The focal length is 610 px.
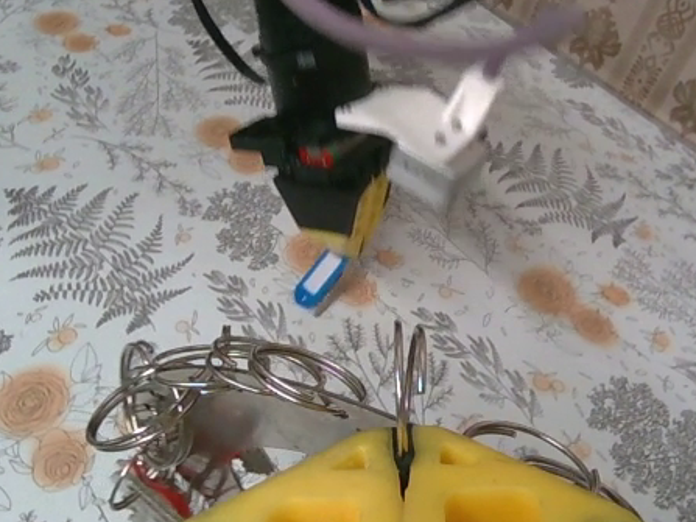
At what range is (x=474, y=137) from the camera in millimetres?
306

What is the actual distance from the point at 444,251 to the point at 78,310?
0.828 ft

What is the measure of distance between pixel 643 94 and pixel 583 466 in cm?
45.5

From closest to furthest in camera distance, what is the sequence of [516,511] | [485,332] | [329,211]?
[516,511] < [329,211] < [485,332]

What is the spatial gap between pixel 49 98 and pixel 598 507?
21.61 inches

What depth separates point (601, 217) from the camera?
0.502 meters

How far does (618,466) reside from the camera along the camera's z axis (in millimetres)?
367

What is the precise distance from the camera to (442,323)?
1.373ft

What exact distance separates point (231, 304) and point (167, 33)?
32.4 cm

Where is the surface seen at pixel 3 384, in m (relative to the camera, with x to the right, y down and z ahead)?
(-0.194, 0.069, 0.360)

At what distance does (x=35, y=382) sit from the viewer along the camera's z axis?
0.363 meters

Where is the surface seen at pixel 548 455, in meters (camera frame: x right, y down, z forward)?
(0.122, 0.118, 0.367)

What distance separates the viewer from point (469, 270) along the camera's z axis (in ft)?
1.476

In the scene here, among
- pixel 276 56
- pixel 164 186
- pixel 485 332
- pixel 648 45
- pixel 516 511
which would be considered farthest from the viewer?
pixel 648 45

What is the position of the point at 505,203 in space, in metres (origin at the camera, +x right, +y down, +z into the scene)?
(0.132, -0.048, 0.499)

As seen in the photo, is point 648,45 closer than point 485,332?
No

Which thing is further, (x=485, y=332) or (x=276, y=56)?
(x=485, y=332)

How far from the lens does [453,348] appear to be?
0.407m

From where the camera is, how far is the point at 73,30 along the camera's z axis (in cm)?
57.7

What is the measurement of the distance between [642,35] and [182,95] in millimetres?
470

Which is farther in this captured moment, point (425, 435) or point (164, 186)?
point (164, 186)

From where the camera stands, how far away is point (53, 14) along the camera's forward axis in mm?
587

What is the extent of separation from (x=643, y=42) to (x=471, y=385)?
1.467ft
